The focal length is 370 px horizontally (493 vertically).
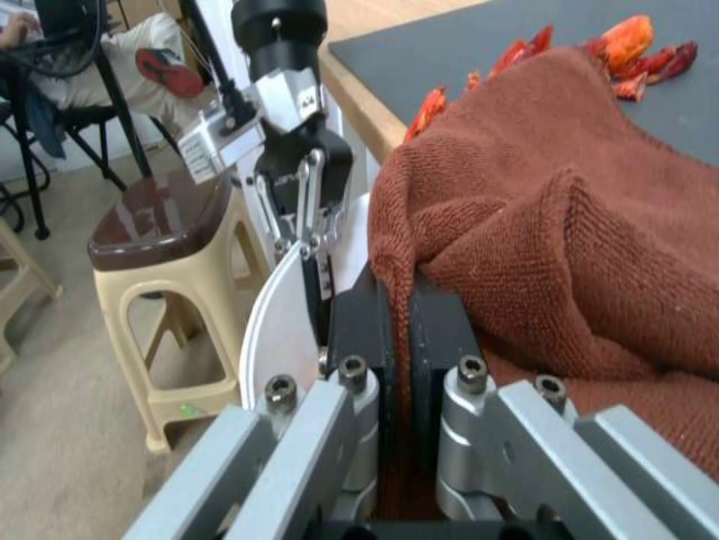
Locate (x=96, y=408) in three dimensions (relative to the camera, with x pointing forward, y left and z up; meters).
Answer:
(1.118, 0.823, -0.312)

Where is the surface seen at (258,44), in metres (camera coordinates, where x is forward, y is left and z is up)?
(0.256, 0.074, 0.121)

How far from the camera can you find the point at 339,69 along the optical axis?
0.39 metres

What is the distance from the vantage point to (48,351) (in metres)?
1.30

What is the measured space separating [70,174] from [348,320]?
276.8cm

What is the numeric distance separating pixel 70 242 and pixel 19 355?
563 mm

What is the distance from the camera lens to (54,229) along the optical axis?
1803mm

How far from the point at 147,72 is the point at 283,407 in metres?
1.91

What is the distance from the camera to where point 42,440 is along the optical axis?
3.524ft

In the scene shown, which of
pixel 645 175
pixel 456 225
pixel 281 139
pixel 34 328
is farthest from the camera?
pixel 34 328

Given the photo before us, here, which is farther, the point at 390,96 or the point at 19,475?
the point at 19,475

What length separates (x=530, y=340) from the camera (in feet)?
0.37

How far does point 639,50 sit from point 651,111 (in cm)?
5.8

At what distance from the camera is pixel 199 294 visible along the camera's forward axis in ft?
2.72

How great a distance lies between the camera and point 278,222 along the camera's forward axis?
274mm

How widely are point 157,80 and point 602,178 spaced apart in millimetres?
1882

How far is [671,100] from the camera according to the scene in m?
0.24

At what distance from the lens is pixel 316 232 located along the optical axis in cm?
27.7

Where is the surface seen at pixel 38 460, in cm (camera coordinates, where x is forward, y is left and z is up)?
(103.3, 92.5, -39.7)

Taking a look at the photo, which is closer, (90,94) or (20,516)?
(20,516)

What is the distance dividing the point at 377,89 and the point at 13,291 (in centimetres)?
161.0

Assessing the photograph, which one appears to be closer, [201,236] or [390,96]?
[390,96]

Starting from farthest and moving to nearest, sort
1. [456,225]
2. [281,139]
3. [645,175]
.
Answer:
[281,139]
[645,175]
[456,225]
